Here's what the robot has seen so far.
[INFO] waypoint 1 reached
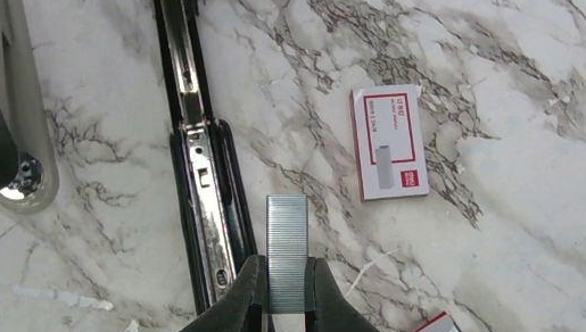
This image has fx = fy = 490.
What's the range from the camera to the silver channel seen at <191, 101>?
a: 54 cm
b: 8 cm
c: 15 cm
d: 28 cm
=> d
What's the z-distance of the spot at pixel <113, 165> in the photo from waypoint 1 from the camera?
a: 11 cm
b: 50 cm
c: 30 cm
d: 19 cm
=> c
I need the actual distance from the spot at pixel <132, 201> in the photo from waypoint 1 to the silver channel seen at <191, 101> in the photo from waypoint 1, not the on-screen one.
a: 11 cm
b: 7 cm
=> b
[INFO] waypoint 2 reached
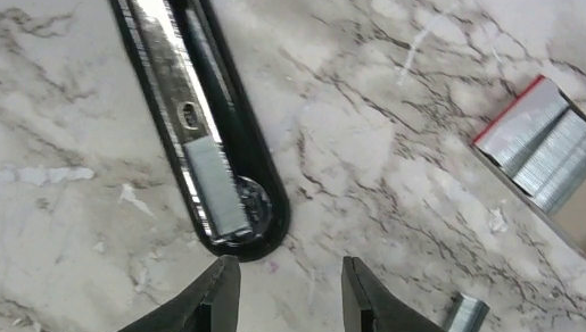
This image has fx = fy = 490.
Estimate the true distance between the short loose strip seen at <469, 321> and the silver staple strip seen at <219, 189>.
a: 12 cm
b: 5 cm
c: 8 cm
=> a
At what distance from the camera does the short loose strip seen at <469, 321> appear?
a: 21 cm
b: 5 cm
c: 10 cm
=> a
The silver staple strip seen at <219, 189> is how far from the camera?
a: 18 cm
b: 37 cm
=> a
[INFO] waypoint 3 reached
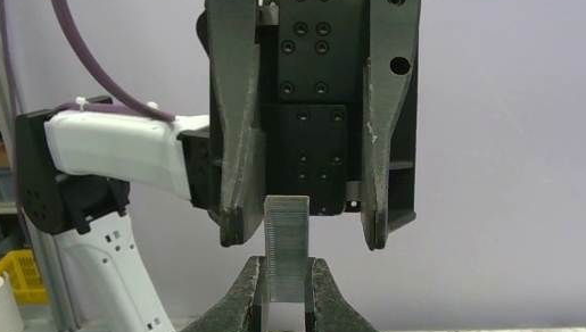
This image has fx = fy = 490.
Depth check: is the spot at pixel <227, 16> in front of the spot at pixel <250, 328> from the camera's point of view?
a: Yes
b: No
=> b
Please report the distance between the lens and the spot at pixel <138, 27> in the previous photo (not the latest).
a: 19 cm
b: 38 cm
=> a
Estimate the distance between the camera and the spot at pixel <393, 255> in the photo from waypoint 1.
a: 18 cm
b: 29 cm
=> b
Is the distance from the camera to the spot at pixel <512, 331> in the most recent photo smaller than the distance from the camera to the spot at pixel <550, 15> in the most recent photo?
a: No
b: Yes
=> a
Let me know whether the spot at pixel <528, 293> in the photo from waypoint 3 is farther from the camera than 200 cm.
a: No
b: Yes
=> a
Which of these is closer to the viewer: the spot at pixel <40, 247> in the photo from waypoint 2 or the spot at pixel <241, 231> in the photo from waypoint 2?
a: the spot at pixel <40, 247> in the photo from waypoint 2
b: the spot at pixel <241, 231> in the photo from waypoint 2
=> b
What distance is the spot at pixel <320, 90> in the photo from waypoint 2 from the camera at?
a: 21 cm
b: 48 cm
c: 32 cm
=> a
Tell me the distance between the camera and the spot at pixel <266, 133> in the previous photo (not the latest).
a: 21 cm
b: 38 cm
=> a
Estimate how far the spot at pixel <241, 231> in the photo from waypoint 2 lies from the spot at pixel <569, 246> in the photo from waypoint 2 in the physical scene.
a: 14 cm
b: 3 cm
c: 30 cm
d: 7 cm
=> a
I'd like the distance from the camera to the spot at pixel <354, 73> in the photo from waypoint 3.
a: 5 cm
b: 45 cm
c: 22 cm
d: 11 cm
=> c
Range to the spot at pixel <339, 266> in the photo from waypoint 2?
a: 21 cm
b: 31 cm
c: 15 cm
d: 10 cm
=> a
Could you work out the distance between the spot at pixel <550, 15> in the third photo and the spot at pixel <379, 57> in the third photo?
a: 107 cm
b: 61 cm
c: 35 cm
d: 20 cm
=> b
